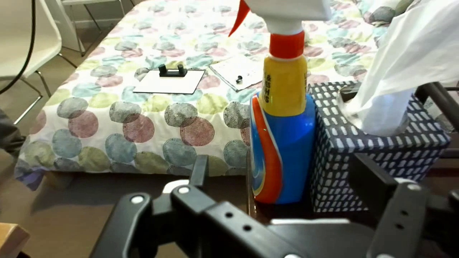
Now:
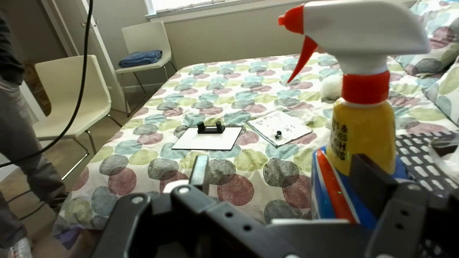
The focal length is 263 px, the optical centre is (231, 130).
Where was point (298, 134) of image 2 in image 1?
[257, 79]
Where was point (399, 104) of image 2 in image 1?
[352, 52]
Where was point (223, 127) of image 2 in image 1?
[185, 70]
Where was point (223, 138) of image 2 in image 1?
[186, 82]
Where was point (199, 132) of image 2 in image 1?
[161, 75]
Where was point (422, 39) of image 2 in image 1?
[324, 10]
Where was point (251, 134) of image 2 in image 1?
[213, 78]
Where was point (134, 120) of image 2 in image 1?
[90, 61]
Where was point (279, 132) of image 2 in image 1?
[240, 77]
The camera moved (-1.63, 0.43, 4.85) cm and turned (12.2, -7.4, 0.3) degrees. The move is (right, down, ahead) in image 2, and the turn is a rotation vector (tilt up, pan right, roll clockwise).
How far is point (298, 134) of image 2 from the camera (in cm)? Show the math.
Same point in image 1: (257, 79)
Lens distortion: small
With the camera's turn undone = (257, 79) rotated by (-12.2, 7.4, -0.3) degrees = (291, 135)
Parallax in x = 291 − 298 = -7 px, too small to triangulate
Estimated depth ≈ 112.8 cm
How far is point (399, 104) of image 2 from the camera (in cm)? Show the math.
Same point in image 1: (352, 52)
Lens distortion: small
With the camera's turn undone = (352, 52) rotated by (-12.2, 7.4, -0.3) degrees = (390, 106)
Parallax in x = 390 − 399 = -9 px, too small to triangulate
Estimated depth ≈ 125.2 cm
